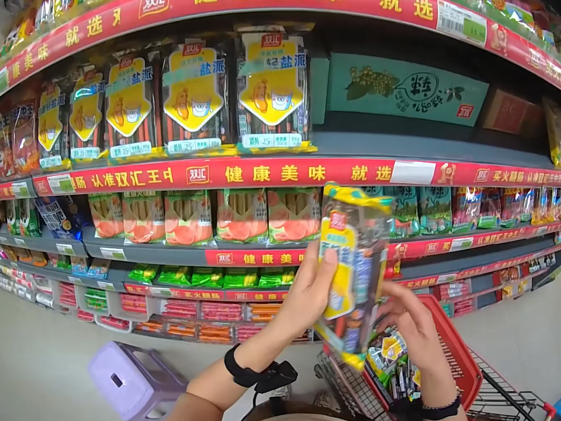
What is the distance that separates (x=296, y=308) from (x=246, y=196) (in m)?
0.316

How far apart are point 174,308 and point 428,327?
954 millimetres

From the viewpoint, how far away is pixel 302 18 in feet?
0.945

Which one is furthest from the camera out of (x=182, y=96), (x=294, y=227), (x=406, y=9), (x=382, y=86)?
(x=294, y=227)

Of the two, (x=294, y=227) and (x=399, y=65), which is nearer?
(x=399, y=65)

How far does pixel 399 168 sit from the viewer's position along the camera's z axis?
369 millimetres

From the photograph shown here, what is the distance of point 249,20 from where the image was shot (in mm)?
286

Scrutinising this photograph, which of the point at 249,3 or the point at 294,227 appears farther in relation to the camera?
the point at 294,227

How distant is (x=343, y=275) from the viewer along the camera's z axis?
272 millimetres

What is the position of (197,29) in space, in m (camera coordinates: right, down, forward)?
(-0.128, -0.266, 0.299)

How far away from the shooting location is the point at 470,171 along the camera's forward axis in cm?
36.7

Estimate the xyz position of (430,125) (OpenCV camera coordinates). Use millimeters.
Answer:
(326, -183, 473)

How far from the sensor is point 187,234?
1.745 ft

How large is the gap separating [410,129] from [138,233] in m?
0.651

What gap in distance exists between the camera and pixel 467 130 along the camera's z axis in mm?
465

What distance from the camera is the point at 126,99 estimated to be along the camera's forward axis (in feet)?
1.053

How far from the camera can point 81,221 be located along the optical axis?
1.861 ft

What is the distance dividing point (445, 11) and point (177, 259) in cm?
66.7

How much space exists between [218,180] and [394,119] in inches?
14.52

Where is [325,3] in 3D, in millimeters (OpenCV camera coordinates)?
(40, -199, 188)

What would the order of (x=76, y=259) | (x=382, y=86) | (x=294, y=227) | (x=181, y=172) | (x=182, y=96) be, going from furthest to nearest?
1. (x=76, y=259)
2. (x=294, y=227)
3. (x=382, y=86)
4. (x=181, y=172)
5. (x=182, y=96)

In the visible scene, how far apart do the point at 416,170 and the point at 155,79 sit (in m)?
0.438
